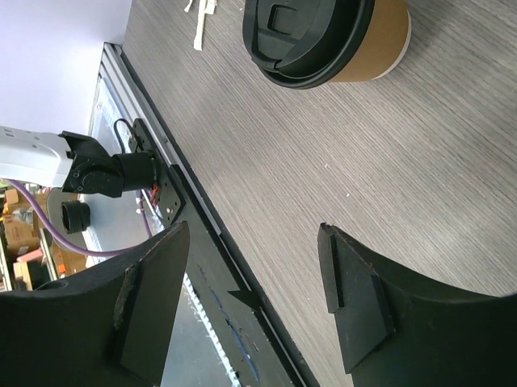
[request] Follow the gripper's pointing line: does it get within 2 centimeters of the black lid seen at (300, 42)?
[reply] nope
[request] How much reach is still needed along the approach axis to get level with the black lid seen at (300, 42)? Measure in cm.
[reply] 9.1 centimeters
